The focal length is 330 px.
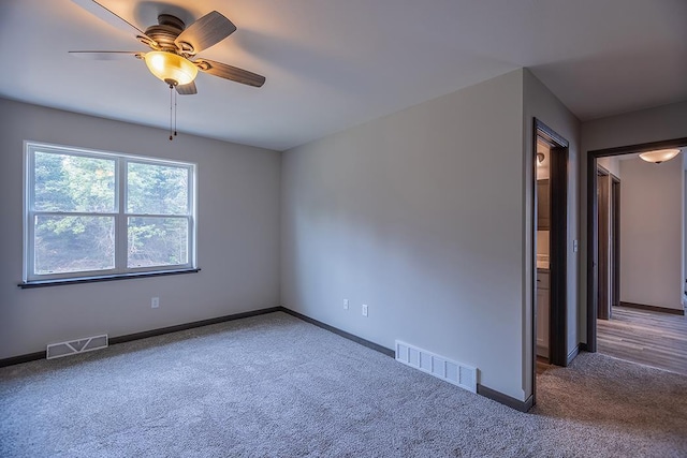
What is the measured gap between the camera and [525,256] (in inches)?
92.3

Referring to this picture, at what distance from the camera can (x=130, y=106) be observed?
3.15 meters

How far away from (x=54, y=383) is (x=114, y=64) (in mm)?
2578

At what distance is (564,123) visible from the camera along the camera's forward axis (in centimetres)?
303

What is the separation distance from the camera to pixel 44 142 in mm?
3188

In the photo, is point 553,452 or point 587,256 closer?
point 553,452

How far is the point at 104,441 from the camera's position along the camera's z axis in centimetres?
197

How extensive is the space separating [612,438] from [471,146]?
7.05 feet

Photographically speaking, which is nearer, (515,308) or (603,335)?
(515,308)

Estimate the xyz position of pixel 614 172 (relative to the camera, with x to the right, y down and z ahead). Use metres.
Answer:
(4.16, -0.87, 5.00)

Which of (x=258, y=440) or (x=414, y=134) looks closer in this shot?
(x=258, y=440)

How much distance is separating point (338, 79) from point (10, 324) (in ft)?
12.2

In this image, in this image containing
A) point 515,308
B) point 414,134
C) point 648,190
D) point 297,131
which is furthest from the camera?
point 648,190

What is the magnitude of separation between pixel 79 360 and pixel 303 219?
2.82 m

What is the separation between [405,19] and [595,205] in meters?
2.96

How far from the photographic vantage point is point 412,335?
3.08 metres

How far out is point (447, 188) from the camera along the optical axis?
2814mm

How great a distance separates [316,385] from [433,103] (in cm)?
264

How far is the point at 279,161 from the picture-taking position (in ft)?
16.5

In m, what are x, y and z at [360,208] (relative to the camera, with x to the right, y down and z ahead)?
(0.19, -0.23, 3.70)

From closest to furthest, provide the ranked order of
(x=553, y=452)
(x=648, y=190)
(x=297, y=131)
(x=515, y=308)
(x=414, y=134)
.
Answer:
(x=553, y=452) → (x=515, y=308) → (x=414, y=134) → (x=297, y=131) → (x=648, y=190)

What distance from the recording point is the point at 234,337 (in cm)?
381

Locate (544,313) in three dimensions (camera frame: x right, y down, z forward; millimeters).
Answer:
(1994, 840, 3227)
